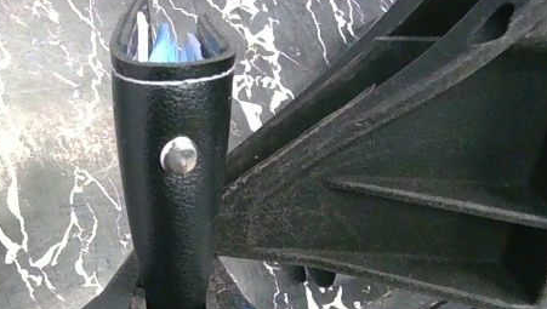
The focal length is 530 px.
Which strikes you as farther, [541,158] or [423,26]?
[423,26]

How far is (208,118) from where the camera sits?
0.087 m

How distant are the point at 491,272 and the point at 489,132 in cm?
3.5

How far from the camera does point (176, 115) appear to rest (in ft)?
0.274

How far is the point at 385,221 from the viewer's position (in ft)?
0.422

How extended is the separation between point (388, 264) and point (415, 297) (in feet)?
1.292

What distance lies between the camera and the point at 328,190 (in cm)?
12.4

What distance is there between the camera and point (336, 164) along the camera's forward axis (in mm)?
122

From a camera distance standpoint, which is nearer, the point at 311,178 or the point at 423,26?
the point at 311,178

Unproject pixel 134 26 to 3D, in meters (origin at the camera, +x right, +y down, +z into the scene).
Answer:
(-0.026, -0.024, 0.096)

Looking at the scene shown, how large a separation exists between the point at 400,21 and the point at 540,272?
7.0 cm

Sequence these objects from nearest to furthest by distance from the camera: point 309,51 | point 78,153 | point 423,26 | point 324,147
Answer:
point 324,147, point 423,26, point 78,153, point 309,51

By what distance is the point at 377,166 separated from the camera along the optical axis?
12.3 centimetres

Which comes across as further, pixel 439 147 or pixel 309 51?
pixel 309 51

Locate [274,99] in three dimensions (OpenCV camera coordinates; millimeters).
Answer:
(-1, -44, 441)

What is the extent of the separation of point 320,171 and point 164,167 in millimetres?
46

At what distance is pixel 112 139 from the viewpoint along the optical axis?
0.353m

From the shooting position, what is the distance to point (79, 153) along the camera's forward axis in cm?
33.7

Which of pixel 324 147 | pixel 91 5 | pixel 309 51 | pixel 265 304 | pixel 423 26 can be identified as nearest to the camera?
pixel 324 147

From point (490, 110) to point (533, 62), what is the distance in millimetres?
12

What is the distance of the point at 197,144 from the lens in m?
0.087

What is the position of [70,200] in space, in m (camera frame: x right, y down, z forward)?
(-0.132, 0.030, 0.327)

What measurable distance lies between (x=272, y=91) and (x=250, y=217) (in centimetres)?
32.3
